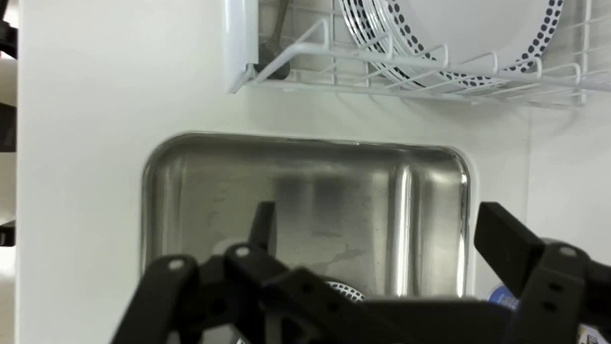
The spot at 276,161 has a depth from the camera of 0.41 m.
The estimated distance from the spot at 276,161 to the spot at 145,282 is 0.32 m.
The spot at 208,328 is at a depth of 0.11 m.
The spot at 107,80 has a depth from the camera of 0.34 m.
Going straight from the spot at 208,328 to the spot at 287,286 covers 0.04 m.
